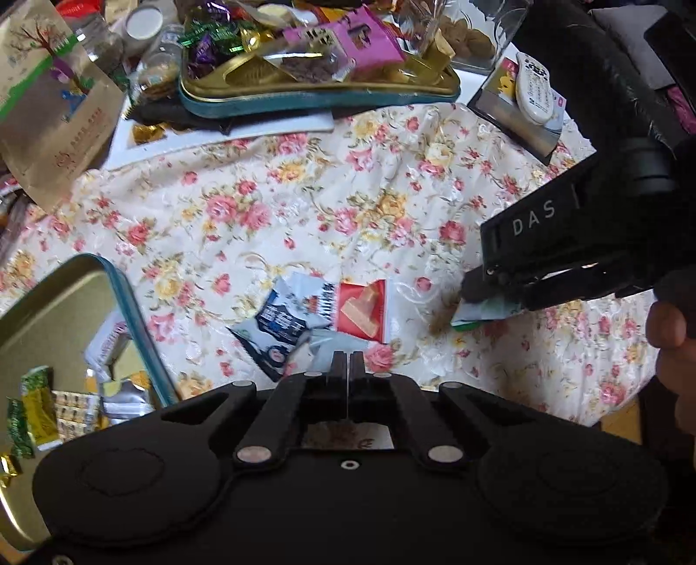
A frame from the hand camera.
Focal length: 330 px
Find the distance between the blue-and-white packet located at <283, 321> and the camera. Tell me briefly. 21.0 centimeters.
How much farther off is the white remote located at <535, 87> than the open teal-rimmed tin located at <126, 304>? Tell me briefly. Just about 9.0 centimeters.
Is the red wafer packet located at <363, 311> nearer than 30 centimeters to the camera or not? Yes
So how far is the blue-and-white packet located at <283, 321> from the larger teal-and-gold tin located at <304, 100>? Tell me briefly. Around 19.2 centimeters, point to point.
